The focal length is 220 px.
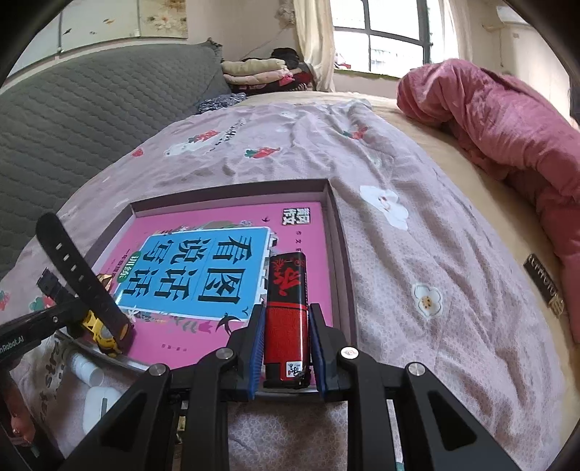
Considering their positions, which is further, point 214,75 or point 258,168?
point 214,75

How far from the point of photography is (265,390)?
9.8cm

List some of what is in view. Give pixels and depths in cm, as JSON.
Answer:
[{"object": "pink workbook", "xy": [232, 217], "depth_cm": 26.3}, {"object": "tray", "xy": [341, 239], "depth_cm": 17.9}]

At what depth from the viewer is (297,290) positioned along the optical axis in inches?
4.70

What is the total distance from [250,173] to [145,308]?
27.1 centimetres

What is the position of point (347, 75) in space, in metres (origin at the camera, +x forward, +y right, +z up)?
(1.948, 0.704, 2.118)

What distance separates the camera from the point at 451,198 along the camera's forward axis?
27.7 centimetres

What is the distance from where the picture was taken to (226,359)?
0.245 ft

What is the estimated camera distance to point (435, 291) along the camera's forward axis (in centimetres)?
16.6

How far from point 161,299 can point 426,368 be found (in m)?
0.21

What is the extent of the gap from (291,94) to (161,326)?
157.7 centimetres

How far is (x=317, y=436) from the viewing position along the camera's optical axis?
10.0 cm

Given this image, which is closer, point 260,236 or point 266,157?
point 260,236

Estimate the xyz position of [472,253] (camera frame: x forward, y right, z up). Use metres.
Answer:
(0.184, 0.205, 0.000)

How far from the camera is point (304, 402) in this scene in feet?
0.38

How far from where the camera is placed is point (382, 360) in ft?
0.41

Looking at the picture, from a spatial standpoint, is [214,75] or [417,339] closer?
[417,339]

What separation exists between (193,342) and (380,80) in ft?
9.87
